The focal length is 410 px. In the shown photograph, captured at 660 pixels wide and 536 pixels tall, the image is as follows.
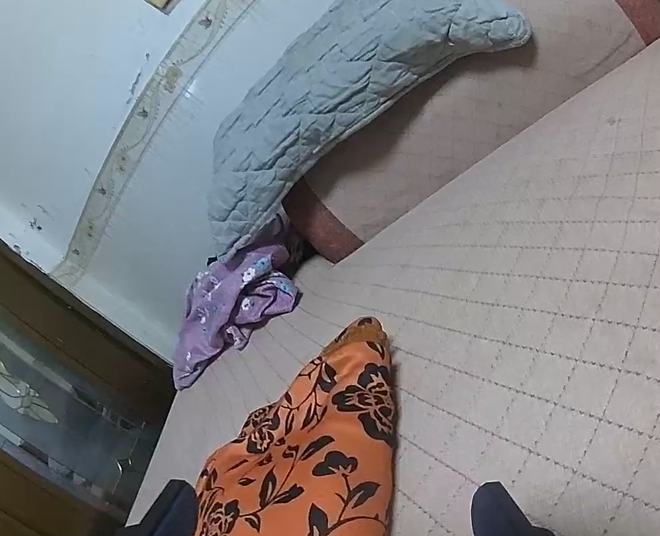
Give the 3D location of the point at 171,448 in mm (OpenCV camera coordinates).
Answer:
(-332, 357, 748)

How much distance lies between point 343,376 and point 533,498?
19.4cm

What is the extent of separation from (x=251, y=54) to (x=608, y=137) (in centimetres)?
78.8

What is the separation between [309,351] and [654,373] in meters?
0.44

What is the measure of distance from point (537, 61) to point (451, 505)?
2.005 ft

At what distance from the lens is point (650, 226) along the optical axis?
0.822 feet

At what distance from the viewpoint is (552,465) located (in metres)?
0.19

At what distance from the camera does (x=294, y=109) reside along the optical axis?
0.62 m

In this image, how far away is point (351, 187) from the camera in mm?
703

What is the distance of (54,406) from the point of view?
1.04 meters

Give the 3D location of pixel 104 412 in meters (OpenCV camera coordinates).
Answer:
(-0.743, 0.433, 1.149)

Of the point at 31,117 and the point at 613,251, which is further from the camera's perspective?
the point at 31,117

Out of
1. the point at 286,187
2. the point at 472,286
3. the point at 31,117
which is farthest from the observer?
the point at 31,117

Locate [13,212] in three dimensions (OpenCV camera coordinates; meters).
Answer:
(-1.176, -0.295, 1.234)

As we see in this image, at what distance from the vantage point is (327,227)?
75.1 centimetres

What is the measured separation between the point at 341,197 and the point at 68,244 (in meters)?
1.11

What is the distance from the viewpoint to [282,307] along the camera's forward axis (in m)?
0.73

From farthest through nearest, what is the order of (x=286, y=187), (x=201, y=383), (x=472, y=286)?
1. (x=201, y=383)
2. (x=286, y=187)
3. (x=472, y=286)

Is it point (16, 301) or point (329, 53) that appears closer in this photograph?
point (329, 53)

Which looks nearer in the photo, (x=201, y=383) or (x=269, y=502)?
(x=269, y=502)

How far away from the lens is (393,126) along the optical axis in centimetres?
63.6

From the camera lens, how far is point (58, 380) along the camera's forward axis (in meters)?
1.10

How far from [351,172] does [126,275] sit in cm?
98.1
